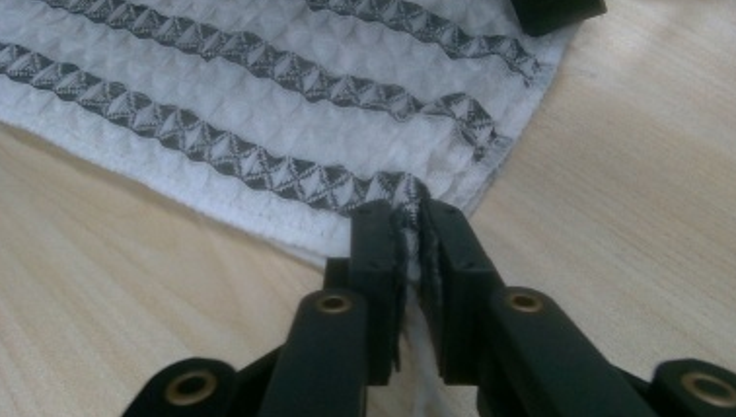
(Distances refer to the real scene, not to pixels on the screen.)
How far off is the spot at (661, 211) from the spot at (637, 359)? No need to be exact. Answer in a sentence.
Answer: I get 4 cm.
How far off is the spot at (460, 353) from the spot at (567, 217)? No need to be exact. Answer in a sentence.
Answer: I get 6 cm.
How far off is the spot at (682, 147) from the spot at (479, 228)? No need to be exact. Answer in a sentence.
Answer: I get 7 cm.
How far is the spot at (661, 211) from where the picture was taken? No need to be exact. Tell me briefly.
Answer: Approximately 12 cm.
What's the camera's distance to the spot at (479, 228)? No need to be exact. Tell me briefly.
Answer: Roughly 12 cm.
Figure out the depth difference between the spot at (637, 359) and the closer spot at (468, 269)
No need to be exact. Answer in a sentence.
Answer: That's about 3 cm.
